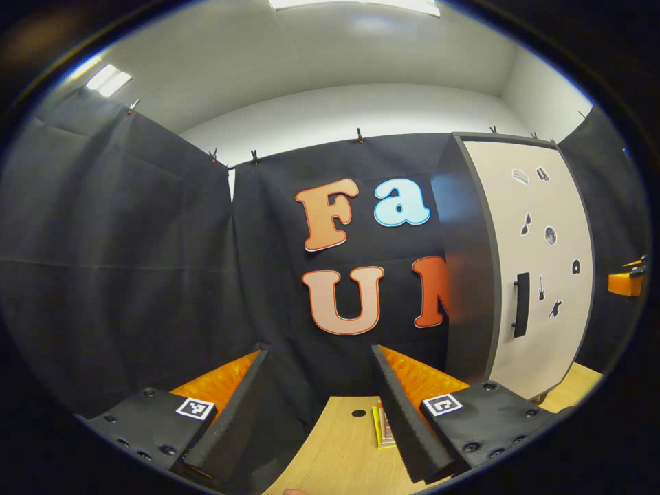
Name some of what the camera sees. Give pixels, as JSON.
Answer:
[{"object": "cabinet", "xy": [539, 274]}, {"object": "flat yellow-edged coaster", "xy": [382, 427]}, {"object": "wooden table", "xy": [346, 454]}]

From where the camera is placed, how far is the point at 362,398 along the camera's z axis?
0.740 m

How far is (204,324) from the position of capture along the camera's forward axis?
1.974 feet

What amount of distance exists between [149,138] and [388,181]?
3.207ft

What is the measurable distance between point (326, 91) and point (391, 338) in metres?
1.867

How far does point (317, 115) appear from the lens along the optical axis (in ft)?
4.074

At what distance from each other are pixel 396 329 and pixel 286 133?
1404 millimetres

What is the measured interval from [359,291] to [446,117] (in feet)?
4.846

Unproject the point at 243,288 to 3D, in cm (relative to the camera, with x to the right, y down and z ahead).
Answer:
(-36.1, 19.6, 85.8)

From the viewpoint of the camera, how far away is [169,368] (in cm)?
39.9

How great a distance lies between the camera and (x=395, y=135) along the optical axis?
3.136 feet

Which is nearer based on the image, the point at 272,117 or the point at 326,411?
the point at 326,411

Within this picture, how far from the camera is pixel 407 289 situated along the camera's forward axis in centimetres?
79.0

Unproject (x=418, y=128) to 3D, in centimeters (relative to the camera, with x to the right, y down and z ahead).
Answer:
(54.2, -80.5, 106.4)

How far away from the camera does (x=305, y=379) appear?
2.782 feet

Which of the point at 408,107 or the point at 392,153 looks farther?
the point at 408,107

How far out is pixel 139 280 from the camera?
41.1 cm

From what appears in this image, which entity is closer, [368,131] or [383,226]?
[383,226]
